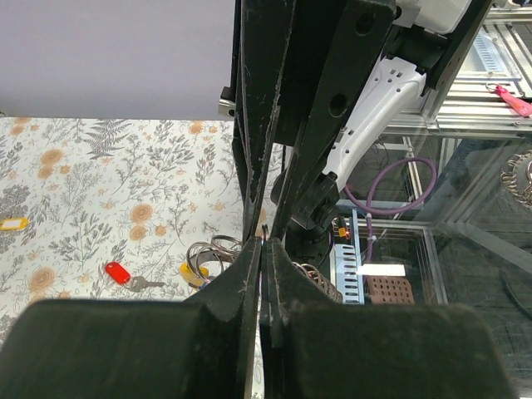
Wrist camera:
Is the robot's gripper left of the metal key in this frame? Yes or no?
no
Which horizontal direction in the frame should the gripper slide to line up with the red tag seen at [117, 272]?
left
